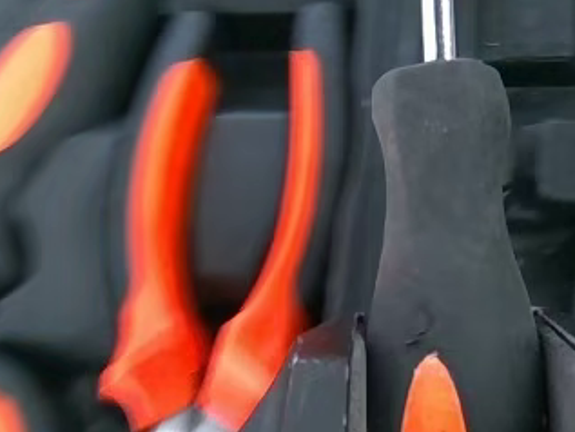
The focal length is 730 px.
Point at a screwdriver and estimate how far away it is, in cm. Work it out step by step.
Location: (439, 409)
Opposite edges: (376, 290), (526, 290)
Size in pixels = 526 − 376 = 150 px
Physical size ≈ 1.8 cm
Depth = focal length × physical size / size in pixels = 730 × 1.8 / 150 = 8.8 cm
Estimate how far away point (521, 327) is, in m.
0.084
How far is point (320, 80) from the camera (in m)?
0.152
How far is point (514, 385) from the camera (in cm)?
8.1
